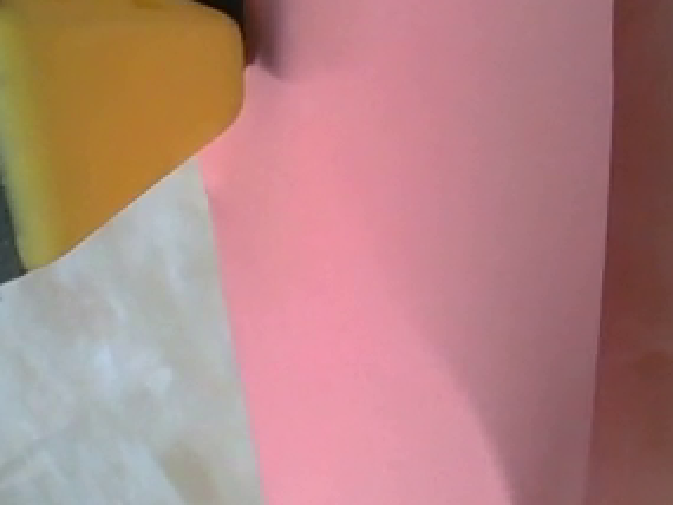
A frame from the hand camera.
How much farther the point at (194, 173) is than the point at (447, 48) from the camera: 0.057 m.
